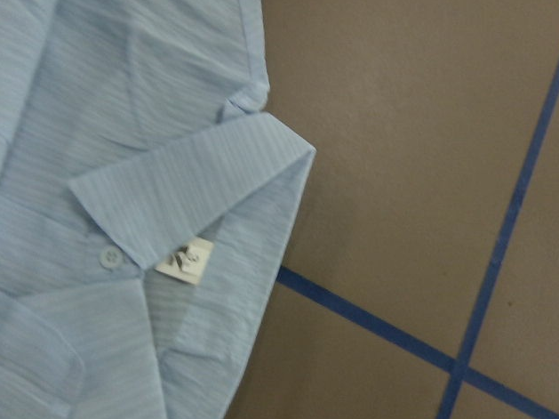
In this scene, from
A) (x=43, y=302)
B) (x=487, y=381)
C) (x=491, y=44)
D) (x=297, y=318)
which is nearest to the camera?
(x=43, y=302)

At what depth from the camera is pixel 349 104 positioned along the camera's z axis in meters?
0.290

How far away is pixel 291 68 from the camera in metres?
0.285

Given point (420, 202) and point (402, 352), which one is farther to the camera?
point (420, 202)

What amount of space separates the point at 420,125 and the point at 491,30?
0.385 feet

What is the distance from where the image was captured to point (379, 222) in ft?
0.919

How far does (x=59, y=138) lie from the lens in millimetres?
241

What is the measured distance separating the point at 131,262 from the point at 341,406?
6.04 inches

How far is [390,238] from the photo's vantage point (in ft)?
0.919

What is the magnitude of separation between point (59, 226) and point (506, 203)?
0.997 feet

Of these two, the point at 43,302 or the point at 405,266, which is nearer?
the point at 43,302

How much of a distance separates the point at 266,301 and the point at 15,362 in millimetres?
136

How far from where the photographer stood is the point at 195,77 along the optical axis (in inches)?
10.39

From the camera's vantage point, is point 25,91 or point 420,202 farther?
point 420,202

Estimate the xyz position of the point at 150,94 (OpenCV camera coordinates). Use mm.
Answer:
(-80, -71, 256)

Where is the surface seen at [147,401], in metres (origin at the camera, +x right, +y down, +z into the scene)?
(-0.071, 0.104, 0.224)

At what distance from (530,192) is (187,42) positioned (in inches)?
10.82

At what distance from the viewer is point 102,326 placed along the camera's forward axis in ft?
0.739

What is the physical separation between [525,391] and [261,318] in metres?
0.196

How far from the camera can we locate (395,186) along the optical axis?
28.8cm

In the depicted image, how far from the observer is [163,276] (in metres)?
0.238

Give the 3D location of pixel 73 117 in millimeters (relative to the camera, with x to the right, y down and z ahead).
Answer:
(-122, -54, 245)

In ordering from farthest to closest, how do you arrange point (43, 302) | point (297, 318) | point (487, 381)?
point (487, 381) > point (297, 318) > point (43, 302)
